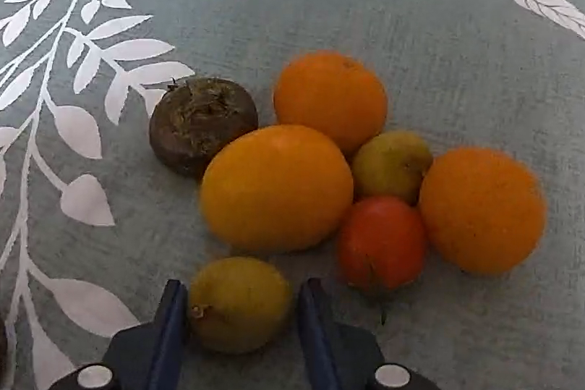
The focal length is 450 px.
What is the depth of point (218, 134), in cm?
15.1
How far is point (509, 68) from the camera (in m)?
0.175
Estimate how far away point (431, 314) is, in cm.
11.9
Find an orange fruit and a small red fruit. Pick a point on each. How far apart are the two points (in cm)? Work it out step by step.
Orange fruit: pixel (325, 91), depth ≈ 13.9 cm
Small red fruit: pixel (382, 244), depth ≈ 11.4 cm
Difference across the image ≈ 4.7 cm
Depth difference = 13.9 - 11.4 = 2.5 cm
Distance = sqrt(difference across the image^2 + depth difference^2) = sqrt(4.7^2 + 2.5^2) = 5.3 cm
